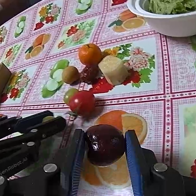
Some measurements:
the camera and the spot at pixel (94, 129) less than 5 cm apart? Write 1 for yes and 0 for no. 0
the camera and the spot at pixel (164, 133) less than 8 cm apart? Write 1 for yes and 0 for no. 0
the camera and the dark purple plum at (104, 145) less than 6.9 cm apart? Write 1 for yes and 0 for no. 0
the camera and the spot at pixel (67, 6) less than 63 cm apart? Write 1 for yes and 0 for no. 1
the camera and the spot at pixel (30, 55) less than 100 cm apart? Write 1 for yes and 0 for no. 1
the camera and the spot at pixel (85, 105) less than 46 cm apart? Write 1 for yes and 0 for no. 1
